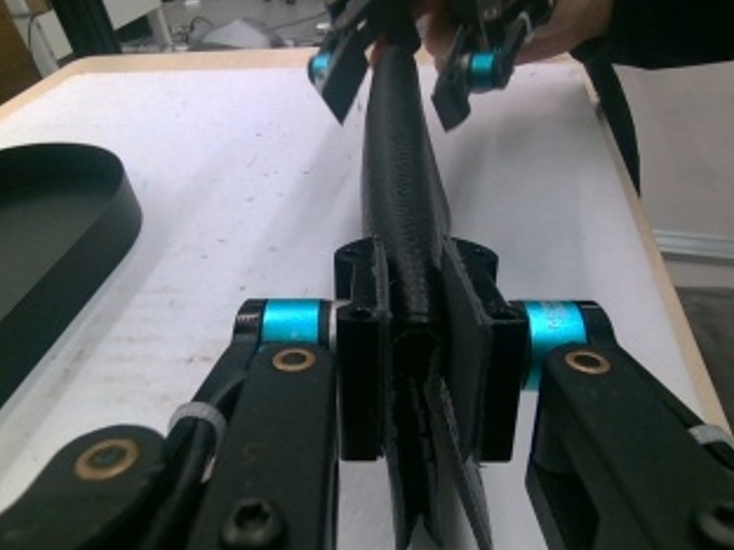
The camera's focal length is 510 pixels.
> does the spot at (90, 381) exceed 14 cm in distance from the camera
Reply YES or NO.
YES
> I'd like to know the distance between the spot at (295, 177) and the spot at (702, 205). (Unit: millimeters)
1425 mm
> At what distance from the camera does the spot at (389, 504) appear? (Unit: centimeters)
17.2 cm
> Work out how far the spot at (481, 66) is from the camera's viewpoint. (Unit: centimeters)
21.0 cm
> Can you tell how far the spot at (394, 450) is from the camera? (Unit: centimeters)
10.0 cm
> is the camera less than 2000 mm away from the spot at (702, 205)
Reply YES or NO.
YES
